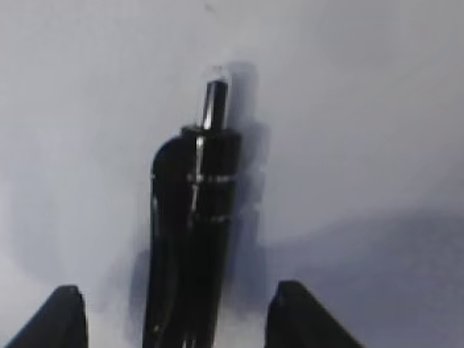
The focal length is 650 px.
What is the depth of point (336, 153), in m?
0.122
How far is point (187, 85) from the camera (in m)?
0.124
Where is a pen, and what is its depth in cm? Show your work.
Location: (194, 166)
Endpoints: (150, 286), (219, 294)
Apparent size = sqrt((219 - 150)**2 + (294 - 286)**2) = 69 px
Actual size ~ 1.3 cm
Distance from the camera = focal length * actual size / apparent size = 650 * 1.3 / 69 = 12.2 cm
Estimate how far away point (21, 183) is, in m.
0.133
